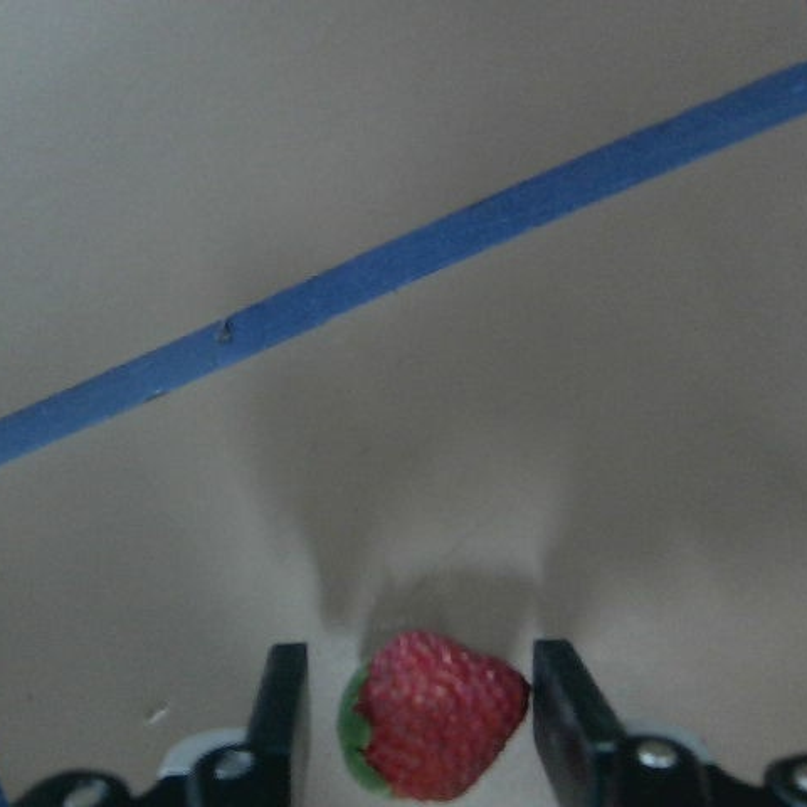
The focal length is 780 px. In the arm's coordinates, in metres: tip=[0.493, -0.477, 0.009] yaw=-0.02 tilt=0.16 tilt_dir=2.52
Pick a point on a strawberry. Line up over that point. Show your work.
Strawberry: pixel (434, 706)
Where the gripper would land: (420, 687)
Error right in the image ~ 0.003 m
Error up in the image ~ 0.000 m
Image right, in the arm's axes = (cos(yaw), sin(yaw)) = (cos(-0.02), sin(-0.02)) = (1.000, -0.020)
Image up, in the arm's axes = (-sin(yaw), cos(yaw)) = (0.020, 1.000)
Move = error right * image right + error up * image up = 0.003 * (1.000, -0.020) + 0.000 * (0.020, 1.000) = (0.003, 0.000) m
New position = tip + move = (0.493, -0.477) + (0.003, 0.000) = (0.496, -0.477) m
Length of the move = sqrt(0.003**2 + 0.000**2) = 0.003 m
Lined up already (within 0.02 m)? 0.003 < 0.02, so yes
